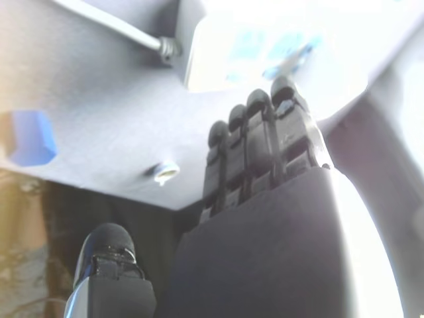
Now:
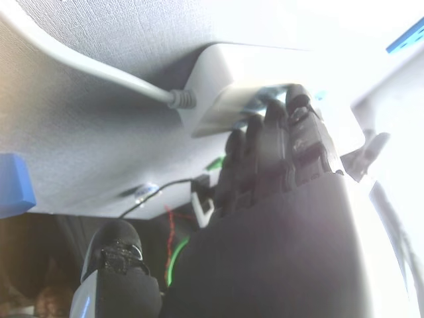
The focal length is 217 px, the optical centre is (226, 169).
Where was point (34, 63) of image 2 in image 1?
[41, 14]
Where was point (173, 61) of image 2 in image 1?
[158, 10]
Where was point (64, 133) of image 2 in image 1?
[77, 91]
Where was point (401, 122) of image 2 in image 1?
out of view
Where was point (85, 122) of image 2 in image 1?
[93, 79]
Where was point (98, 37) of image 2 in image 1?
out of view
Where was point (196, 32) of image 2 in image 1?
out of view
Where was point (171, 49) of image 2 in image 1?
out of view
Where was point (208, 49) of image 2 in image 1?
out of view
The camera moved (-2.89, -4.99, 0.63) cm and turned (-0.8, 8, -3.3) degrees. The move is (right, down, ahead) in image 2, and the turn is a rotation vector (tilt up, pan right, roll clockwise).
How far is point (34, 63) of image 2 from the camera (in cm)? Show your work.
Match in image 1: (41, 14)
Lens distortion: too large to triangulate
Depth ≈ 10.0 cm
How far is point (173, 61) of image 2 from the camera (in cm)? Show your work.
Match in image 1: (158, 10)
Lens distortion: small
With the camera's turn undone = (158, 10) rotated by (0.8, -8, 3.3) degrees = (132, -8)
Shift in y = -8 - 61 = -69 px
Pixels from centre = -8 - 169 = -177 px
Depth = (focal length × move down - pixels from centre × move ahead) / shift = (217 × (-4.99) - (-177) × 0.63) / (-69) = (-1082.83 - (-111.51)) / (-69) = -971.32 / (-69) = 14.1 cm
